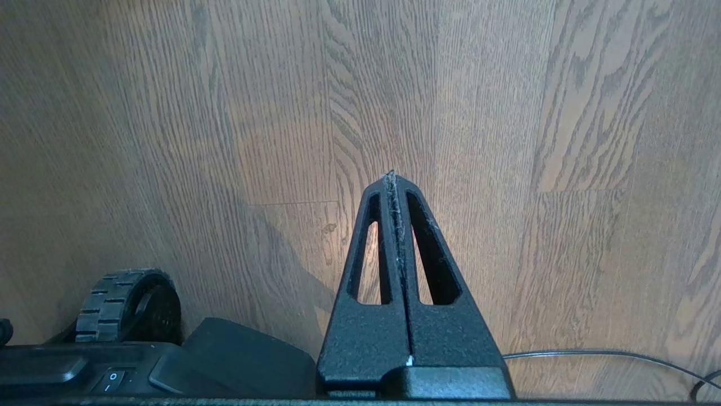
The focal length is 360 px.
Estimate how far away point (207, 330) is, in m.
0.527
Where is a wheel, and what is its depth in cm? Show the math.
Pixel: (131, 306)
Edge pixels: (83, 305), (179, 306)
Size in pixels = √((179 − 83)² + (306 − 305)²) = 96 px
Physical size ≈ 12.2 cm
Depth = focal length × physical size ÷ size in pixels = 360 × 12.2 ÷ 96 = 45.8 cm
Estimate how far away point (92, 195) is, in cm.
48.6
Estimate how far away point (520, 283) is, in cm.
51.4
